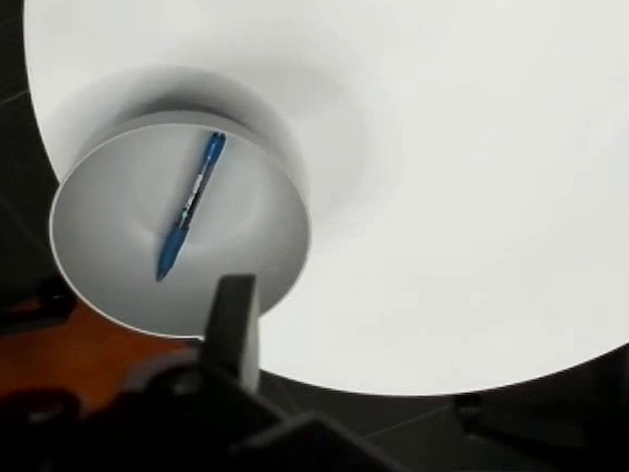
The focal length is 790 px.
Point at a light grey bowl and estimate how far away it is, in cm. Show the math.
Pixel: (108, 246)
Edge pixels: (60, 270), (292, 177)
Size in pixels = √((292 − 60)² + (270 − 177)²) = 250 px
Physical size ≈ 16.8 cm
Distance from the camera = focal length × physical size ÷ size in pixels = 790 × 16.8 ÷ 250 = 53.1 cm
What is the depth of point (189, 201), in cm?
57.7
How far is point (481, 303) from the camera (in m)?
0.67
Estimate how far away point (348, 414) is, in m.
1.72
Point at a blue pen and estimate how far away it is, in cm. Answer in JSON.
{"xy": [187, 211], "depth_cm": 58.0}
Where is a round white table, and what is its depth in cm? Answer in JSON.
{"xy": [540, 95], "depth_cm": 56.7}
